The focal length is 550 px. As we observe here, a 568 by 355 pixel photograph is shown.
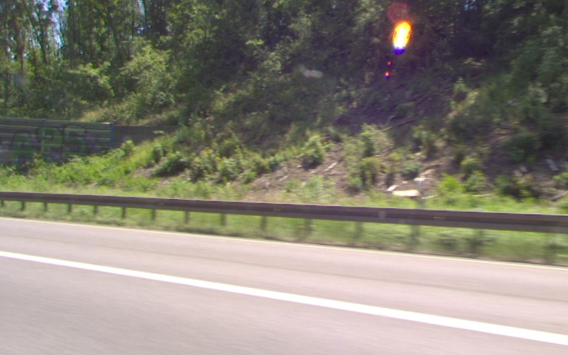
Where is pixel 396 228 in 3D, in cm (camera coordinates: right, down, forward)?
(241, 104, 1163)

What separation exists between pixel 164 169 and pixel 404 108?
13.3 metres

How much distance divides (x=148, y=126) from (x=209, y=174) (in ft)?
37.1

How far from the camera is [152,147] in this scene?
33.6 metres

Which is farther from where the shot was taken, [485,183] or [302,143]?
[302,143]

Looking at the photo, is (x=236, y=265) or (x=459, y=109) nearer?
(x=236, y=265)

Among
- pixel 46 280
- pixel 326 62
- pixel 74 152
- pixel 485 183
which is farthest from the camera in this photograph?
pixel 326 62

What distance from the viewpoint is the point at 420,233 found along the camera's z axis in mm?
11250

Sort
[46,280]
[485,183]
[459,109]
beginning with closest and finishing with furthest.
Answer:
[46,280] < [485,183] < [459,109]

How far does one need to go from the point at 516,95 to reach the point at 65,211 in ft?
70.7

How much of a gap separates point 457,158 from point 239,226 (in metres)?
12.0

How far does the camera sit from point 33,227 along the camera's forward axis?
49.1 feet

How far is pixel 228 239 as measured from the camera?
12163 millimetres

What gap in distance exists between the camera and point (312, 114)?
34.2 metres

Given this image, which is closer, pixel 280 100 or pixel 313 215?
pixel 313 215

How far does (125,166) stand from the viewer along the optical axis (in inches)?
1303

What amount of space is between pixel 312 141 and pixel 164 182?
797 cm

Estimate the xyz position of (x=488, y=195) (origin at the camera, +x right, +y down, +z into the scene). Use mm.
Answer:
(7264, 634, 18875)

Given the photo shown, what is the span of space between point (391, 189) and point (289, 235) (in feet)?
32.0

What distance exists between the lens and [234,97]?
41.4 meters

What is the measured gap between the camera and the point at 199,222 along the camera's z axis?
14.9 metres

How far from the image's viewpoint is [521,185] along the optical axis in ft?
58.9

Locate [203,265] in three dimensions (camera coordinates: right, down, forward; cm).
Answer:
(-122, 132, 900)
